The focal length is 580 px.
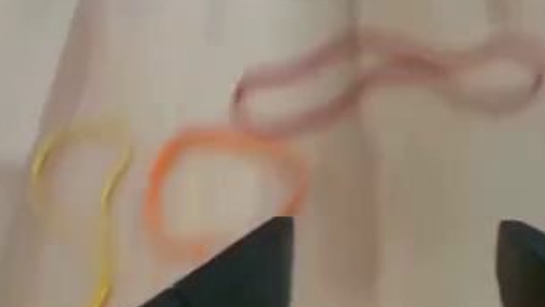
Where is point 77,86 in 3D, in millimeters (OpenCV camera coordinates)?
(-86, -30, 271)

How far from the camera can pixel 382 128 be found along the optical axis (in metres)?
0.248

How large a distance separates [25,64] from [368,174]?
165mm

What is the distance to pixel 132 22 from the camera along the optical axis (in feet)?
0.958

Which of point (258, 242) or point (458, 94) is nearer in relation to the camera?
point (258, 242)

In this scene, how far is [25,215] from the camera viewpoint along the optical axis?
0.236 meters

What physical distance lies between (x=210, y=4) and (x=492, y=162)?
0.523ft

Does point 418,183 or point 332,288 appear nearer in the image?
point 332,288

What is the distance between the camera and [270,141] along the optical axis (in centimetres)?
24.8

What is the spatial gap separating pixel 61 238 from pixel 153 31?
11.1cm

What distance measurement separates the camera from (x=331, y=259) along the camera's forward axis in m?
0.216

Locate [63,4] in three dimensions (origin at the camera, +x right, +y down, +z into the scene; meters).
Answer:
(-0.103, -0.075, 0.302)

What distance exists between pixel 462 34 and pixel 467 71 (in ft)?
0.081

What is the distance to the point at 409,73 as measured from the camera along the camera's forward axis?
0.866ft

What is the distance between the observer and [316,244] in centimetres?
22.0

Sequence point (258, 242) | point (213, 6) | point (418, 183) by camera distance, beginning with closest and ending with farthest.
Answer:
1. point (258, 242)
2. point (418, 183)
3. point (213, 6)

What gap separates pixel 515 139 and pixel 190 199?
140 mm

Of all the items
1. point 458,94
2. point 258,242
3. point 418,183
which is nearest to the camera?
point 258,242

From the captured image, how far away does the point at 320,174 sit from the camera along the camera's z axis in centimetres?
23.7

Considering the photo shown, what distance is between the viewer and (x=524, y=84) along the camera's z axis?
25.7cm

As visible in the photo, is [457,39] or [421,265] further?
[457,39]

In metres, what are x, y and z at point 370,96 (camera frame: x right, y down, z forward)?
(0.045, -0.026, 0.258)

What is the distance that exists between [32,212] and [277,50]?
0.411 feet
